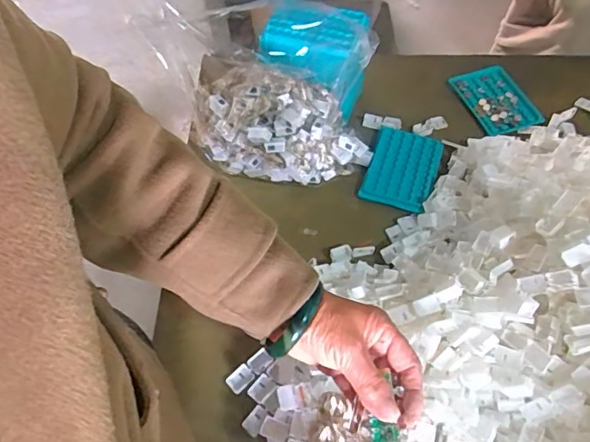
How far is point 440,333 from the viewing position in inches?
18.94

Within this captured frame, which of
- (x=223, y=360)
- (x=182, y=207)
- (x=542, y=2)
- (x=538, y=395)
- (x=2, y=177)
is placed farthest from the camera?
(x=542, y=2)

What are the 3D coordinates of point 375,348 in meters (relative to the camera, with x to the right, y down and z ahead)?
(0.062, 0.099, 0.381)

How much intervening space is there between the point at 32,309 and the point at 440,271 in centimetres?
44.5

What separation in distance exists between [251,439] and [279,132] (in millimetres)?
354

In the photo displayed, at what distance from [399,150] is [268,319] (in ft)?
1.304

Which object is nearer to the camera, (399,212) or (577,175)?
(577,175)

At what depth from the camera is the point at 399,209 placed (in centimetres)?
64.1

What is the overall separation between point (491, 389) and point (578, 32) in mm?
1207

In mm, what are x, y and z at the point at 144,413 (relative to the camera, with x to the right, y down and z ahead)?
(-78, 100, 255)

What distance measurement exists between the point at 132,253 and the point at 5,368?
0.186 metres

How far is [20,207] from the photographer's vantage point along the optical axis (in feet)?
0.518

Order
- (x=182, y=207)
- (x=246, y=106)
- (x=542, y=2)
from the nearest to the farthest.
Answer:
(x=182, y=207) → (x=246, y=106) → (x=542, y=2)

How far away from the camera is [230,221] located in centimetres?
35.6

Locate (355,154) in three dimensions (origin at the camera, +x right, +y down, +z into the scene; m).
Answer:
(0.082, -0.090, 0.664)

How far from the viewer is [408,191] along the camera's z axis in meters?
0.649

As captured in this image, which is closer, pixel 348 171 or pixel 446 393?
pixel 446 393

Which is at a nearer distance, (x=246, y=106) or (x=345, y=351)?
(x=345, y=351)

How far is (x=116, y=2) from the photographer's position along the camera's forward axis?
107.5 centimetres

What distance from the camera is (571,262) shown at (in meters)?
0.457

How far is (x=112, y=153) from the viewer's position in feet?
1.040

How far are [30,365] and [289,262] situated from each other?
0.721 feet

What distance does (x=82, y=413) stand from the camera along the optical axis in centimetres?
16.8
